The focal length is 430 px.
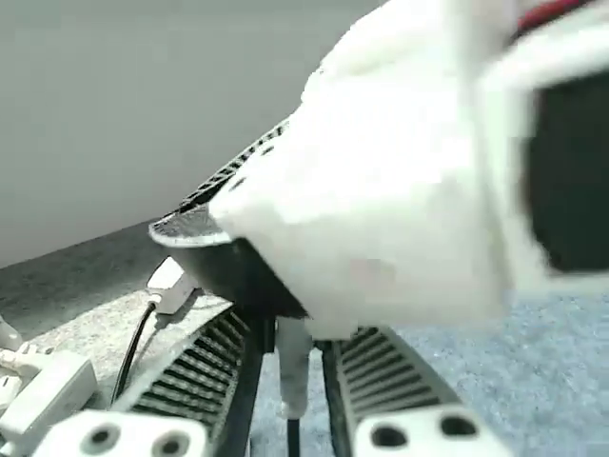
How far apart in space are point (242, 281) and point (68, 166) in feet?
1.211

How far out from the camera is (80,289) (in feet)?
1.217

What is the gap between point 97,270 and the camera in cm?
39.8

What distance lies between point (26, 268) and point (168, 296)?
19.2 centimetres

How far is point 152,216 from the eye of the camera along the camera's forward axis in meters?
0.457

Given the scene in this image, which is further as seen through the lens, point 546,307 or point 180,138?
point 180,138

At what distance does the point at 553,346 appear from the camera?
11.08 inches

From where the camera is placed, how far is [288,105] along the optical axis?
0.501 m

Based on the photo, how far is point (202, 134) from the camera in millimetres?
456

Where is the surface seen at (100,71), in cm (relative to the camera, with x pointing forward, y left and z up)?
(37.9, 17.9, 13.8)

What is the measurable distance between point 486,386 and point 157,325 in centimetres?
22.7

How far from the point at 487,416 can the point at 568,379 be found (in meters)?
0.062

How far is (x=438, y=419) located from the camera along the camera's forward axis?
7.4cm

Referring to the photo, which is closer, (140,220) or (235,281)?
(235,281)

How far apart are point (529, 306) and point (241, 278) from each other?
0.965 ft

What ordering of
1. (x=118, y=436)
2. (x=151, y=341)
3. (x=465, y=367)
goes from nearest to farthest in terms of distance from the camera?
(x=118, y=436) < (x=465, y=367) < (x=151, y=341)

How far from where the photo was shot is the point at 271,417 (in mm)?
242

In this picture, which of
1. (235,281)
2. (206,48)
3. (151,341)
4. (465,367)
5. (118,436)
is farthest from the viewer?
(206,48)

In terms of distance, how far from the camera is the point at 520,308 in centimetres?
31.7

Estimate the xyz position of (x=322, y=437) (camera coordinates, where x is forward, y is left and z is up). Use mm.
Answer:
(229, -9, -111)

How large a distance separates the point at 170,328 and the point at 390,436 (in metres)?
0.270

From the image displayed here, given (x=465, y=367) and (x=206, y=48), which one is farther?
(x=206, y=48)

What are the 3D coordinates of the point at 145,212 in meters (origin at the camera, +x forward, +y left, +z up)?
(0.451, 0.167, 0.017)
